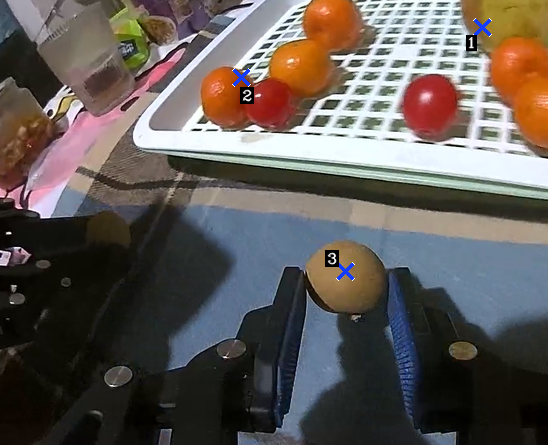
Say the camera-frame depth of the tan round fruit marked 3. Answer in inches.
4.5 inches
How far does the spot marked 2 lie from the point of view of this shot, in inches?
8.6 inches
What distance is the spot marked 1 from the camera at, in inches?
6.5 inches
